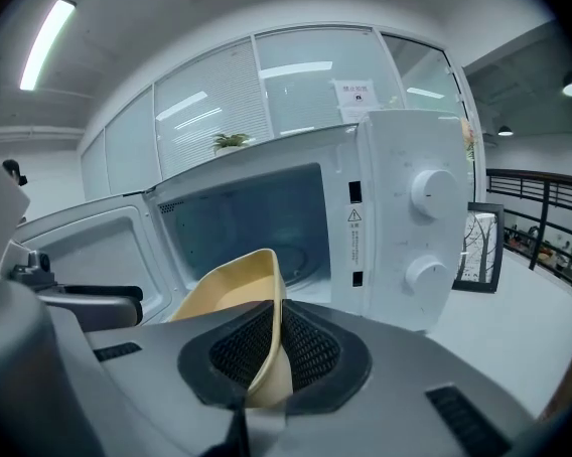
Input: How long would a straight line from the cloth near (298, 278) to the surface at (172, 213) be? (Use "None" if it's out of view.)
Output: None
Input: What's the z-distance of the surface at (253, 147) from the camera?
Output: Along the camera's viewing axis, the surface at (253, 147) is 15.4 centimetres out.
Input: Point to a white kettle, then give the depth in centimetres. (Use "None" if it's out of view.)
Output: None
